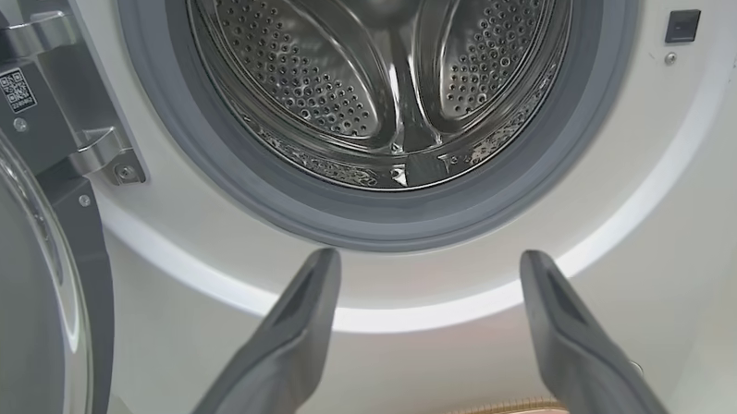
<question>please estimate depth for point 39,17
[A] 57 cm [B] 7 cm [C] 28 cm [D] 14 cm</question>
<answer>C</answer>
<question>What's the z-distance of point 98,248 from the camera?
[A] 312 cm [B] 67 cm [C] 31 cm [D] 145 cm</question>
<answer>C</answer>
<question>depth from camera for point 616,81
[A] 47 cm [B] 30 cm</question>
<answer>B</answer>
<question>Do you think point 17,175 or point 676,353 is closer to the camera?
[A] point 17,175 [B] point 676,353</question>
<answer>A</answer>
<question>how far is point 676,353 from point 616,81 in real life
[A] 59 cm [B] 32 cm</question>
<answer>B</answer>
